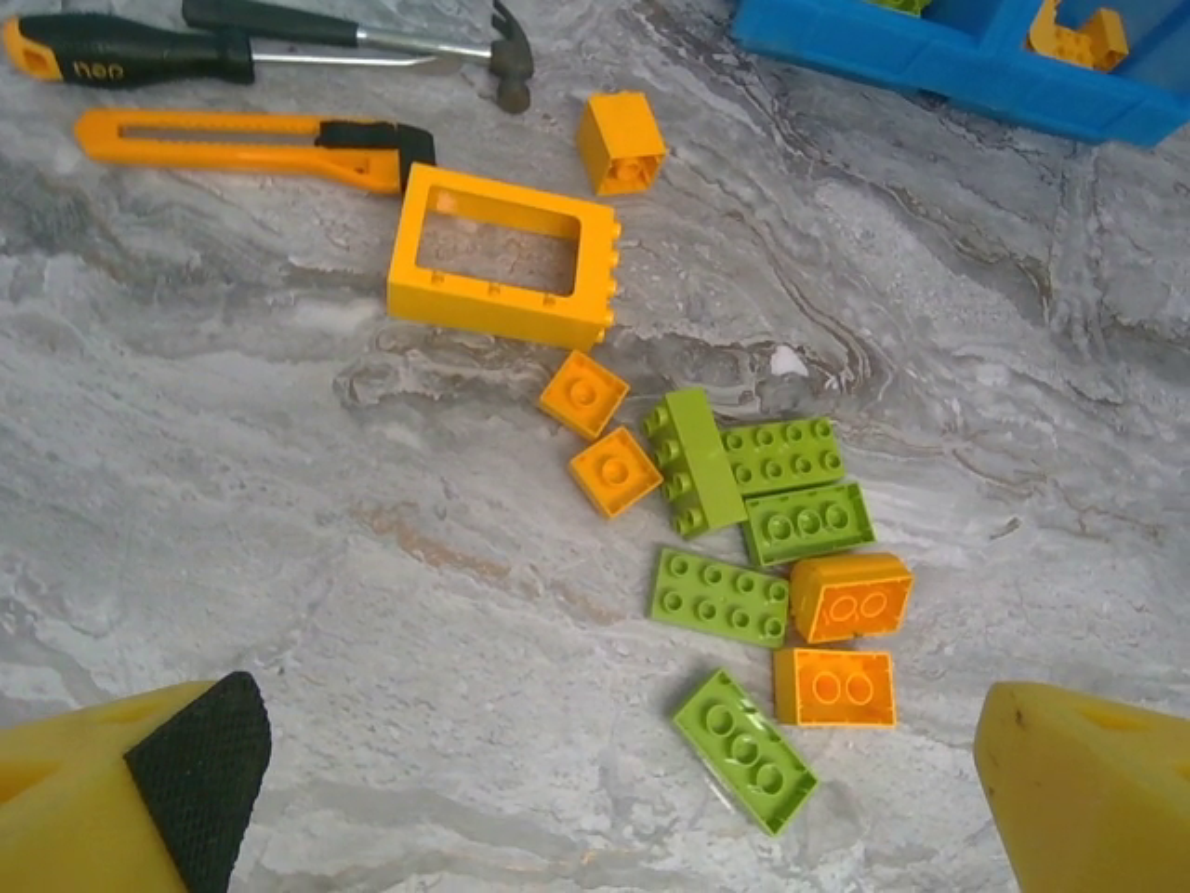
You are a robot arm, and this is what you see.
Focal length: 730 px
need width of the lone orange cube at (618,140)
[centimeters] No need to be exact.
5cm
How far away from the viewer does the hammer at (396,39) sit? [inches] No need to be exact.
15in
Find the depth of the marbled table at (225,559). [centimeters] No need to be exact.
29cm
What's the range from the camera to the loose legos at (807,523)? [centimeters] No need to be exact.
35cm
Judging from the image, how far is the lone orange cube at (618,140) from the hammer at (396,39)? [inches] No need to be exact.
5in
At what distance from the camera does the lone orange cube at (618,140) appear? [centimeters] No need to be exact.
37cm
